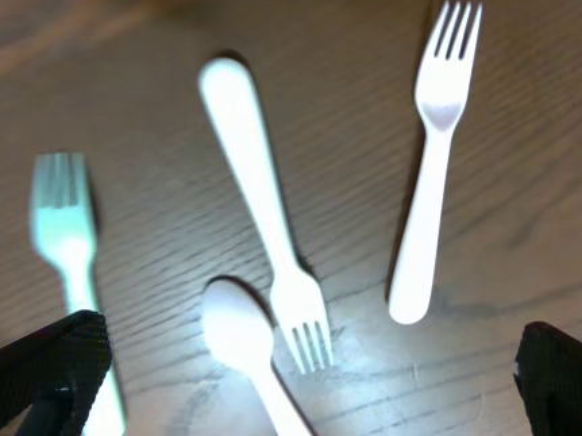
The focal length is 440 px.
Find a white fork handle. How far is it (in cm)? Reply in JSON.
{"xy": [416, 254], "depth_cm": 22.7}
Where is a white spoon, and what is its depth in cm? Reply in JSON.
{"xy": [236, 325], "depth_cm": 23.0}
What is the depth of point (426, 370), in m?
0.251
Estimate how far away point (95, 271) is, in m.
0.218
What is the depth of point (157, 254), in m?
0.218
